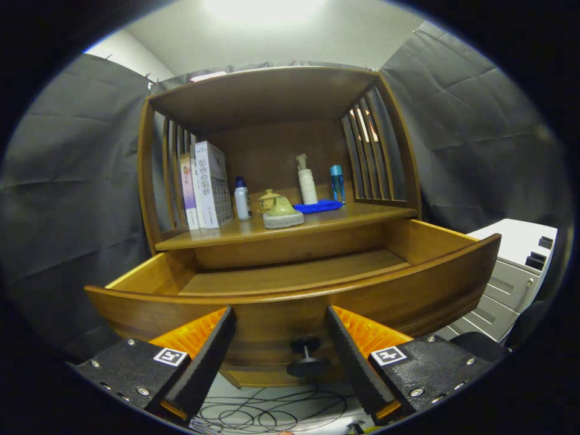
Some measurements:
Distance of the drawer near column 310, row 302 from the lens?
I'd estimate 13.8 centimeters.

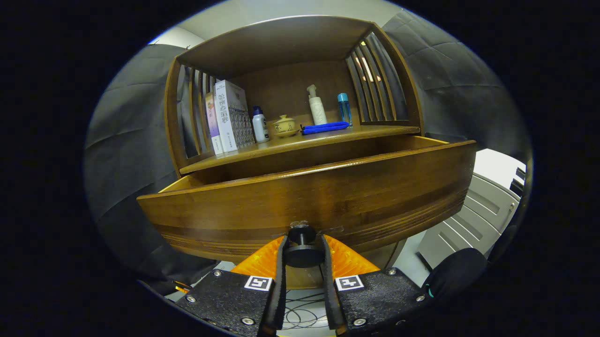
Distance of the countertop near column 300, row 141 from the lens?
I'd estimate 26.6 centimeters.

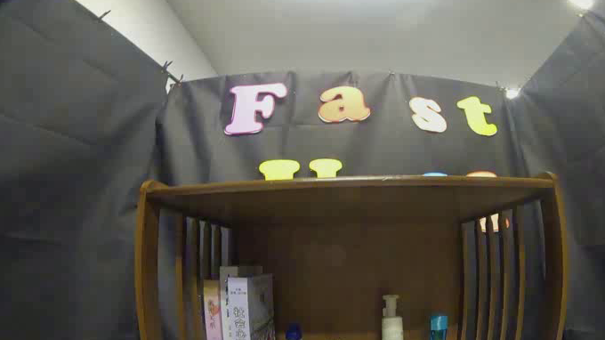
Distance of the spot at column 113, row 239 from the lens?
I'd estimate 80.3 centimeters.

